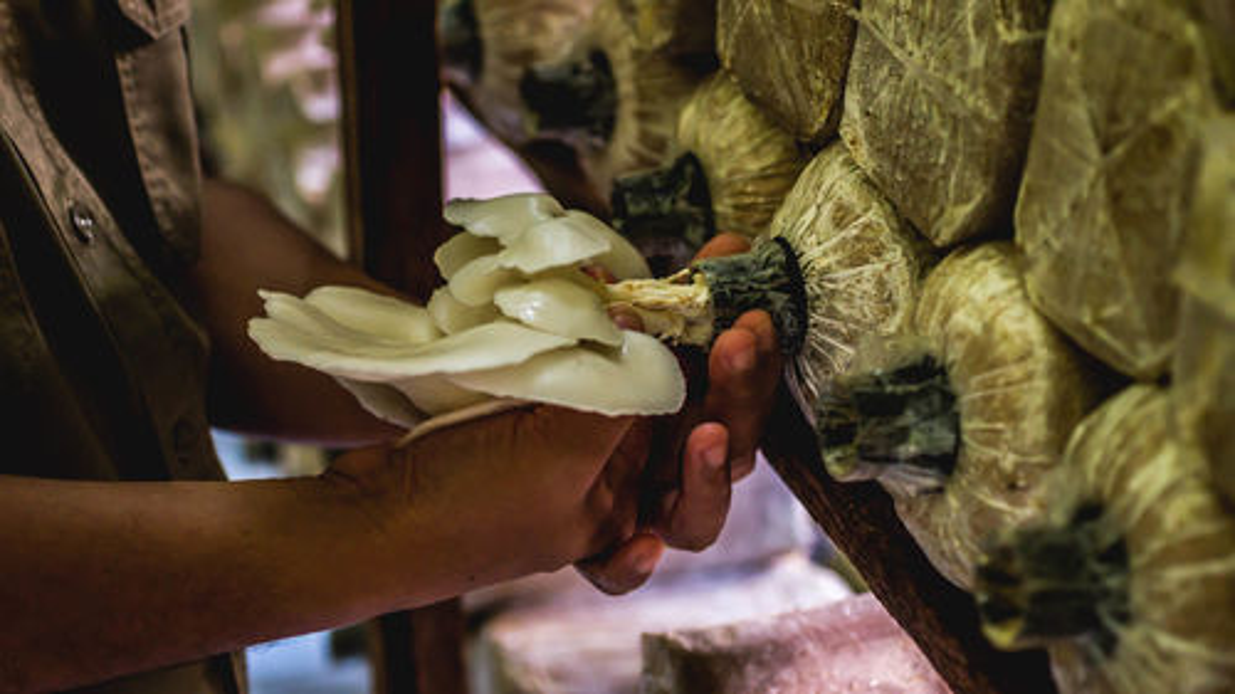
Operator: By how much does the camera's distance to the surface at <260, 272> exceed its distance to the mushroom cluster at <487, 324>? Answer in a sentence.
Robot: That's about 28.4cm.
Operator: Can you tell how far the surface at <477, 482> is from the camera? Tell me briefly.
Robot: Looks like 62.2cm.
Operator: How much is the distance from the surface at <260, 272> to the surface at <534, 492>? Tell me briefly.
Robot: Roughly 32.0cm.
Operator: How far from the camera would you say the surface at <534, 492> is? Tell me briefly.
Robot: About 62.5cm.
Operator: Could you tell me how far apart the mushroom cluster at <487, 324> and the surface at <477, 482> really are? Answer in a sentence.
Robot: The distance is about 5.4cm.
